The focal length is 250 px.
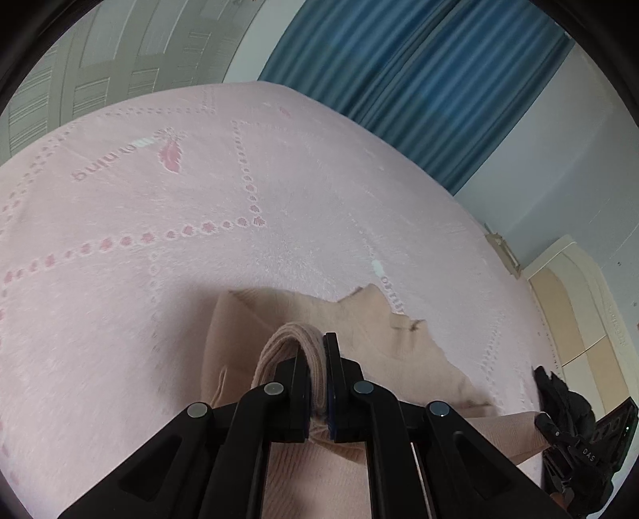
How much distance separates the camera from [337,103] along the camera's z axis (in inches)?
59.19

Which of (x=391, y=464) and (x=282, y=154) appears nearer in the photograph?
(x=391, y=464)

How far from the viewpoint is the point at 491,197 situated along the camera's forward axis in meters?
1.628

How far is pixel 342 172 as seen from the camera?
54.7cm

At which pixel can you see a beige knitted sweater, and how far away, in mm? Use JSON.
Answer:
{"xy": [379, 343], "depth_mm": 263}

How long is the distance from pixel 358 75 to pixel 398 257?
1671 millimetres

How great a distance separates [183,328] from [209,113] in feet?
1.704

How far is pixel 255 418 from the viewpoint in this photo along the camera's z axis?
0.061m

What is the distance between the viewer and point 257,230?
0.293 metres

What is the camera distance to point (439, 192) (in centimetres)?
108.2

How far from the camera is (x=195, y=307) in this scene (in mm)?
199

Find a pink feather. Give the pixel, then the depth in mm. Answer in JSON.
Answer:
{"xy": [169, 153], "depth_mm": 301}

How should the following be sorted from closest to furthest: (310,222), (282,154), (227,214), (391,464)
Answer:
(391,464) < (227,214) < (310,222) < (282,154)

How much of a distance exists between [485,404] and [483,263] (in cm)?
65.2

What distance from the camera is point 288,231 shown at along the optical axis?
1.053 feet

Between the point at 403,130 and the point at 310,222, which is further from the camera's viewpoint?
the point at 403,130

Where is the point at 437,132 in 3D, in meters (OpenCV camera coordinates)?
(0.918, -1.084, 1.457)

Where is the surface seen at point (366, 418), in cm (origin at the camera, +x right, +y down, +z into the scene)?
(1.6, 4.5, 6.8)

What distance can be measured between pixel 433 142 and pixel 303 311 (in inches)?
74.75
